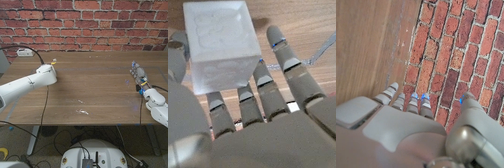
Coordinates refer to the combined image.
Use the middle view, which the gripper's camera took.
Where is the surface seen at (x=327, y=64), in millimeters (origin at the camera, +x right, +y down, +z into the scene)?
(139, -34, 333)

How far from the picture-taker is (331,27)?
0.747 feet

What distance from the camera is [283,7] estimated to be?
0.17 metres

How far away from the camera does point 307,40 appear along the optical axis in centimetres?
23.6

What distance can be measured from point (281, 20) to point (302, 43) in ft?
0.22

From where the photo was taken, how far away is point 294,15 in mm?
184

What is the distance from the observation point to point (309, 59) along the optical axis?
289 millimetres

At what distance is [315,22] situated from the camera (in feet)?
0.68

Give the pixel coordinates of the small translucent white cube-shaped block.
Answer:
(220, 45)

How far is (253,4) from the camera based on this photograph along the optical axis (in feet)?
0.50

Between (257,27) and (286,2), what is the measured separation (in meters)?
0.04

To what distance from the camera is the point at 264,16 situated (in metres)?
0.17

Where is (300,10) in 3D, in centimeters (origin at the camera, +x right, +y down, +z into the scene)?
(4.9, -7.0, 18.0)
